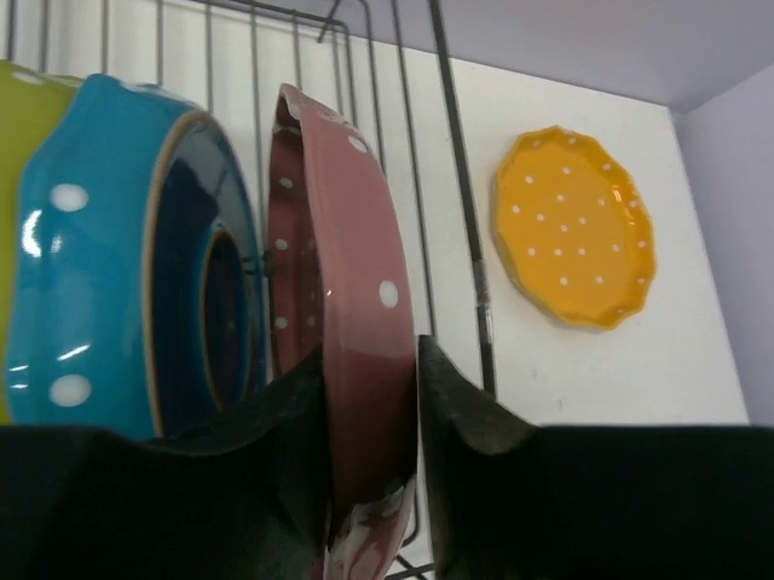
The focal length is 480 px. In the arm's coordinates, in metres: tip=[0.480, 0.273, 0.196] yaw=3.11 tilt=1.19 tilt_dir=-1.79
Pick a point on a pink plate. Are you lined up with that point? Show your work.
Pink plate: pixel (340, 278)
Going straight down, the gripper lands at: (379, 346)
Error right in the picture ≈ -0.023 m
Error up in the picture ≈ 0.010 m
Picture right, in the arm's axes = (cos(yaw), sin(yaw)) = (cos(3.11), sin(3.11)) = (-1.000, 0.032)
Picture up, in the arm's axes = (-sin(yaw), cos(yaw)) = (-0.032, -1.000)
Move = error right × picture right + error up × picture up = -0.023 × (-1.000, 0.032) + 0.010 × (-0.032, -1.000) = (0.023, -0.011) m
Target = tip + move = (0.480, 0.273) + (0.023, -0.011) = (0.503, 0.262) m
Distance to move = √(0.023² + (-0.011)²) = 0.025 m
Lined up (within 0.02 m)? 0.025 ≥ 0.02, so no
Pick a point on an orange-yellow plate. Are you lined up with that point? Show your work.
Orange-yellow plate: pixel (573, 232)
Going straight down, the gripper lands at: (379, 346)
Error right in the picture ≈ 0.265 m
Error up in the picture ≈ 0.148 m
Picture right, in the arm's axes = (cos(yaw), sin(yaw)) = (cos(3.11), sin(3.11)) = (-1.000, 0.032)
Picture up, in the arm's axes = (-sin(yaw), cos(yaw)) = (-0.032, -1.000)
Move = error right × picture right + error up × picture up = 0.265 × (-1.000, 0.032) + 0.148 × (-0.032, -1.000) = (-0.270, -0.140) m
Target = tip + move = (0.480, 0.273) + (-0.270, -0.140) = (0.210, 0.133) m
Distance to move = √((-0.270)² + (-0.140)²) = 0.304 m
Lined up (within 0.02 m)? 0.304 ≥ 0.02, so no
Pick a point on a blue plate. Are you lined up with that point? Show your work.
Blue plate: pixel (136, 337)
Going straight down, the gripper lands at: (379, 346)
Error right in the picture ≈ -0.067 m
Error up in the picture ≈ -0.003 m
Picture right, in the arm's axes = (cos(yaw), sin(yaw)) = (cos(3.11), sin(3.11)) = (-1.000, 0.032)
Picture up, in the arm's axes = (-sin(yaw), cos(yaw)) = (-0.032, -1.000)
Move = error right × picture right + error up × picture up = -0.067 × (-1.000, 0.032) + (-0.003) × (-0.032, -1.000) = (0.067, 0.001) m
Target = tip + move = (0.480, 0.273) + (0.067, 0.001) = (0.547, 0.274) m
Distance to move = √(0.067² + 0.001²) = 0.067 m
Lined up (within 0.02 m)? 0.067 ≥ 0.02, so no
